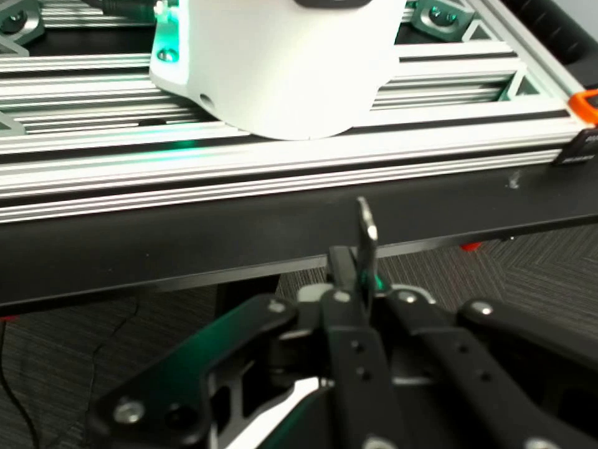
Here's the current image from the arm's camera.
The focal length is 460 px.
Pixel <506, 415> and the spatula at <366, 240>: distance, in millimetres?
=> About 79 millimetres.
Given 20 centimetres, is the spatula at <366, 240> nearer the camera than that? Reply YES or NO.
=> YES.
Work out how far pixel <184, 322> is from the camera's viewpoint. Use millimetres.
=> About 1143 millimetres.
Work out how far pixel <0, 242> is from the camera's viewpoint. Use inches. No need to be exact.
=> About 10 inches.
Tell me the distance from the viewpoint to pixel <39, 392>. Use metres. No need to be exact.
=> About 0.99 metres.
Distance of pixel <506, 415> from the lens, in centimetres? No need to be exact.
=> About 8 centimetres.
